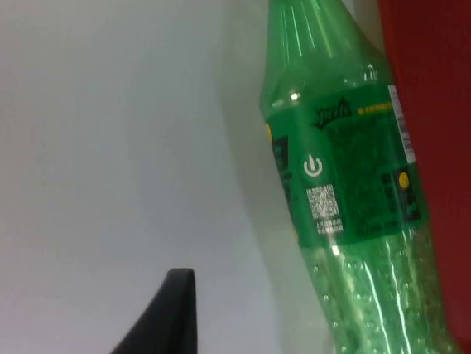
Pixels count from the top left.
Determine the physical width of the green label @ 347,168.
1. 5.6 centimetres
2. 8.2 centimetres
1. 5.6 centimetres
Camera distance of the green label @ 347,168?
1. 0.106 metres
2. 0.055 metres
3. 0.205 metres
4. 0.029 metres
3. 0.205 metres
